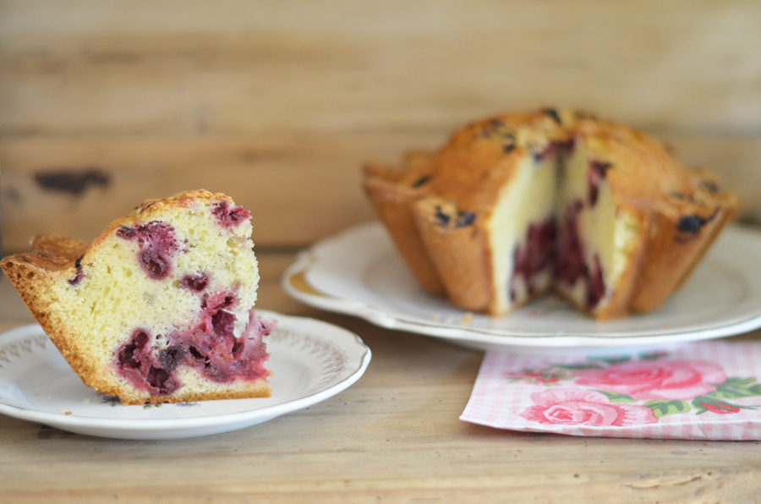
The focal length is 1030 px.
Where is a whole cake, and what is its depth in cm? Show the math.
Position in the image: (549, 213)
Endpoints: (374, 205), (726, 221)
Apparent span = √((726 − 374)² + (221 − 205)²) = 352 px
True span ≈ 21.0 cm
Depth = focal length × true span / apparent span = 1030 × 21.0 / 352 = 61.4 cm
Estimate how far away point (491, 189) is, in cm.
60.2
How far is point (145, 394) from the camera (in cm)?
48.0
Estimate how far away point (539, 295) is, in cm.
66.2
